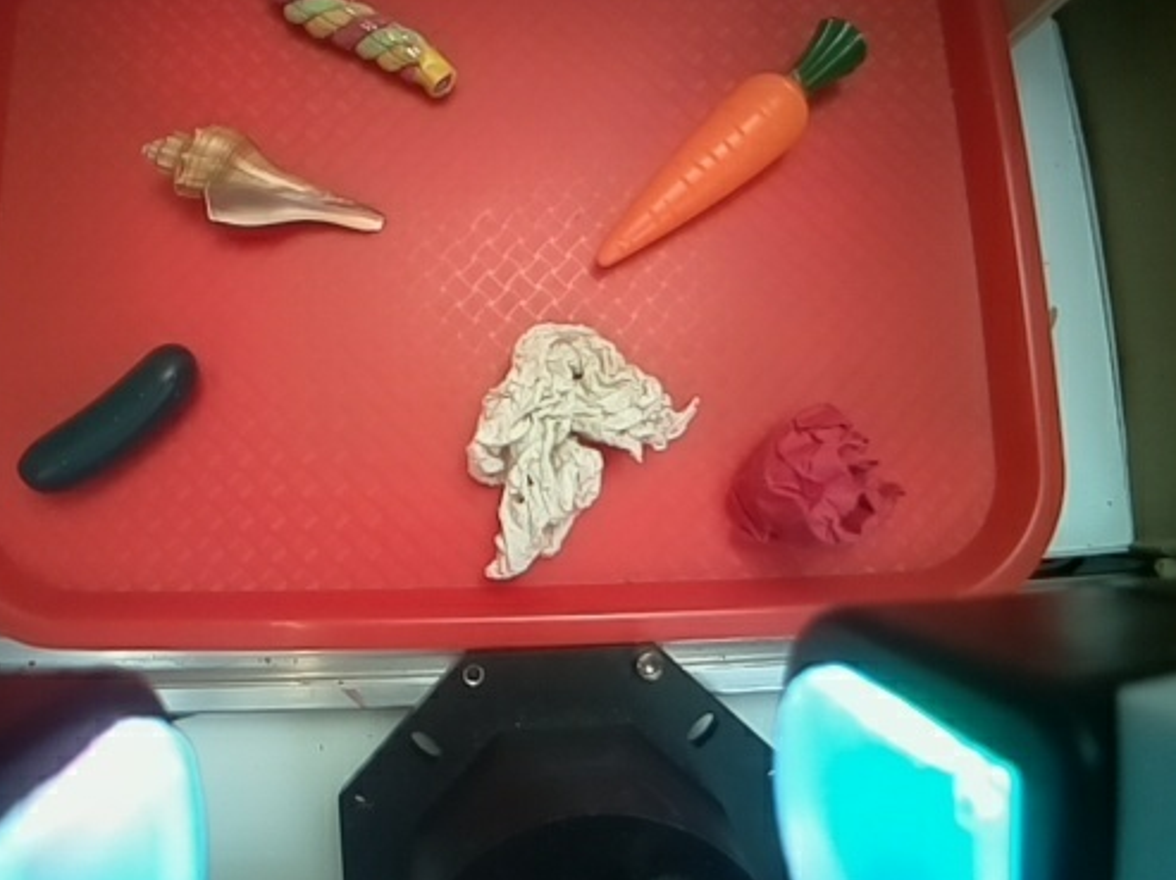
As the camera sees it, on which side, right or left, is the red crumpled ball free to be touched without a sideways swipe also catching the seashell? right
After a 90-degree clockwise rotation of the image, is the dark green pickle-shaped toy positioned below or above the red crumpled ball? above
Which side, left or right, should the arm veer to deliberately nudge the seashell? left
